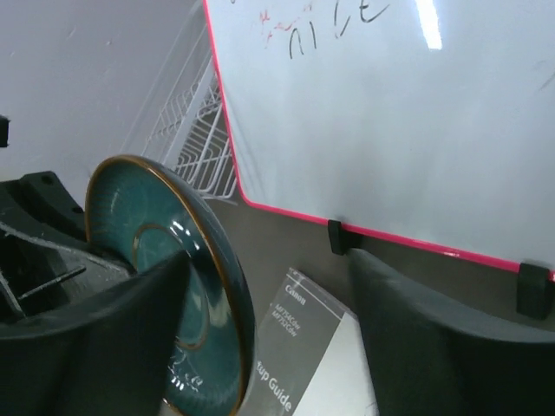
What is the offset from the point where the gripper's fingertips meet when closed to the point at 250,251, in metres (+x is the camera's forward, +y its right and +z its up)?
(0.262, -0.029, -0.029)

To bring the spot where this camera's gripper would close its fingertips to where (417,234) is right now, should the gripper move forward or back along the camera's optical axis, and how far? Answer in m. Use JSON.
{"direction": "forward", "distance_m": 0.084}

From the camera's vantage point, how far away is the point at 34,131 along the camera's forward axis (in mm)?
615

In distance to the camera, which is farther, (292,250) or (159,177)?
(292,250)

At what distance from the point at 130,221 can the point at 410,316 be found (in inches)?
5.92

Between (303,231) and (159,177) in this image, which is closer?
(159,177)

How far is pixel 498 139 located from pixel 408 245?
0.310 feet

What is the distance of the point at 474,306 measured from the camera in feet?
0.725

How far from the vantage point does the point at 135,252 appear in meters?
0.191

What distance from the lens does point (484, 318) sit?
3.07 inches

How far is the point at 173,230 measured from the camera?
161 mm

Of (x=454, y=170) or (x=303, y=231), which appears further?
(x=303, y=231)

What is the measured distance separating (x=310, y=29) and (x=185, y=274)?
0.212 meters

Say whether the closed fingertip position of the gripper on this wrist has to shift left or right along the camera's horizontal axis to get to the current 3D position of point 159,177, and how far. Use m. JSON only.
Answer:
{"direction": "left", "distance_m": 0.043}

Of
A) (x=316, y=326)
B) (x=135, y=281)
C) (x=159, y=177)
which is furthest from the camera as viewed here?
(x=316, y=326)

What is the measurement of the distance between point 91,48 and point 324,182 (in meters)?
0.575

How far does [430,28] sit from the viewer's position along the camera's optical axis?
0.187 m

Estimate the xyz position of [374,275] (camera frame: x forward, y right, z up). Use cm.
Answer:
(11.6, 3.3, -2.2)

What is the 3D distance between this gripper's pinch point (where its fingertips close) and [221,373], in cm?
5.7

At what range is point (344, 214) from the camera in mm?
285

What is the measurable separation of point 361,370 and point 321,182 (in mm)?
152

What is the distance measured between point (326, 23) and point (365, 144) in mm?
91

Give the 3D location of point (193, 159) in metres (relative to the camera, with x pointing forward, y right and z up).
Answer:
(0.633, -0.156, 0.095)

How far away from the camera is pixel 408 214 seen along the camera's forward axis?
0.771 feet

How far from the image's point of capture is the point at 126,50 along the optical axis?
0.651 m

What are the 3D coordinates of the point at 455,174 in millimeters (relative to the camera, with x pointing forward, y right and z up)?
(200, 106, 21)

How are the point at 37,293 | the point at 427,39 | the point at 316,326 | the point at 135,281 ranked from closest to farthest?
the point at 135,281
the point at 427,39
the point at 37,293
the point at 316,326
